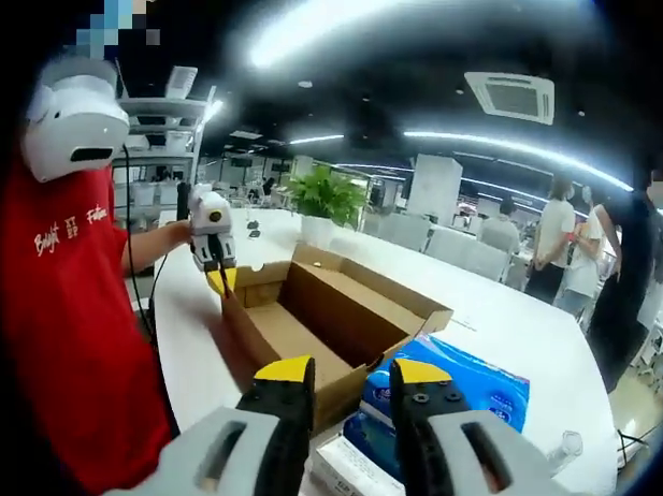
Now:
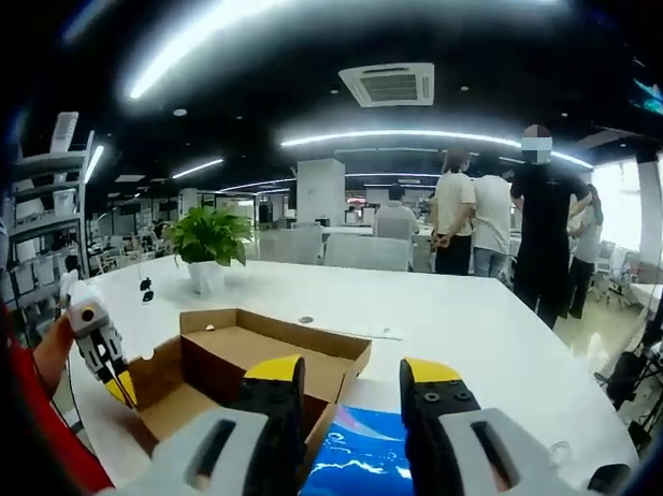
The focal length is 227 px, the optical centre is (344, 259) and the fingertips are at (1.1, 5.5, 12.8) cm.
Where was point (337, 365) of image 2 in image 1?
[419, 321]
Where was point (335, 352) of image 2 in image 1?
[419, 312]
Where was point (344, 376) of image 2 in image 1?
[423, 325]
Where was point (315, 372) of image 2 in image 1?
[401, 318]
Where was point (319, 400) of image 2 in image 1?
[402, 332]
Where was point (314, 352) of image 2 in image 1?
[402, 308]
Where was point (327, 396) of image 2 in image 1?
[409, 330]
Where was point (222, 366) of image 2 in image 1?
[328, 294]
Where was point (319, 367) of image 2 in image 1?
[405, 317]
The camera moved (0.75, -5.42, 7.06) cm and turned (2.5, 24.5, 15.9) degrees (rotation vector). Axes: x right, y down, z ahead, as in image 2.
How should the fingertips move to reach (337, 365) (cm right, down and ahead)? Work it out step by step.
In image 1: (419, 321)
Lens distortion: too large to triangulate
Estimated depth ≈ 32.6 cm
Right of the camera ≈ -1.0 cm
Down from the camera ≈ 16.6 cm
From the fingertips = (right, down, depth) - fingertips = (-1.0, 16.6, 32.6) - (1.1, 5.5, 12.8) = (-2.1, 11.1, 19.8) cm
Is that point where the fingertips would close? no
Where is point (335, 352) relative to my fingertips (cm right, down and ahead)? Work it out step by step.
In image 1: (419, 312)
Lens distortion: too large to triangulate
Estimated depth ≈ 36.3 cm
Right of the camera ≈ -1.4 cm
Down from the camera ≈ 16.0 cm
From the fingertips = (right, down, depth) - fingertips = (-1.4, 16.0, 36.3) - (1.1, 5.5, 12.8) = (-2.5, 10.5, 23.5) cm
Is that point where the fingertips would close? no
